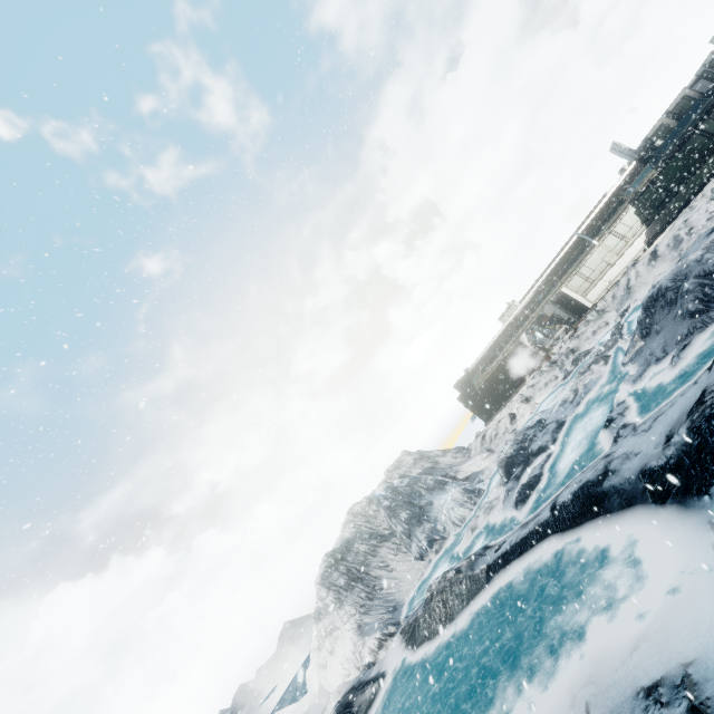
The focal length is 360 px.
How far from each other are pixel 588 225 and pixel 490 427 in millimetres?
18884

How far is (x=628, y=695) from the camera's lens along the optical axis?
585 centimetres

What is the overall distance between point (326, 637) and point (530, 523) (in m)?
15.7

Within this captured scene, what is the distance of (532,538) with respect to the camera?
12297mm

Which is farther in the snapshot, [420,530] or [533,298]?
[533,298]

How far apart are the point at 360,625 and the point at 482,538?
895 cm

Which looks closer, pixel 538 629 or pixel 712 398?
pixel 712 398

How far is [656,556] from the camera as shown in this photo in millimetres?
7609

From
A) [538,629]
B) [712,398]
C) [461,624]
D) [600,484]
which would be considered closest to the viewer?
[712,398]

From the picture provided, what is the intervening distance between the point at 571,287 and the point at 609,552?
25.4 meters

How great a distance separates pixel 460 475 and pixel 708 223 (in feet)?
73.2

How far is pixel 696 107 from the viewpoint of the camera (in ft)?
76.5

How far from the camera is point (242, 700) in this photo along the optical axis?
59.1 m

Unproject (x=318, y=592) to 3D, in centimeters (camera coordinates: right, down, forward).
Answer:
(-249, 1529, 2314)

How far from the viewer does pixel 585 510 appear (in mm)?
10602

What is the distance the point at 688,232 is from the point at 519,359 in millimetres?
14670

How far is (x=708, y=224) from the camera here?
20.0 metres

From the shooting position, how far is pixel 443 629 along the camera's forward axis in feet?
44.9

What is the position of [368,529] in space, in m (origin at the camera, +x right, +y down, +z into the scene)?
(0.96, 14.08, 29.17)

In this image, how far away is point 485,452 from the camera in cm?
2839

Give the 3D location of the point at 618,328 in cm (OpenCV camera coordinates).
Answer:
(1587, -173, 2166)

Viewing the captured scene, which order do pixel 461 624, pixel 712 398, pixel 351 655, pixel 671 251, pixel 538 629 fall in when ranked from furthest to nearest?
pixel 671 251 → pixel 351 655 → pixel 461 624 → pixel 538 629 → pixel 712 398

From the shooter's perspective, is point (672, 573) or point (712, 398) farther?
point (712, 398)
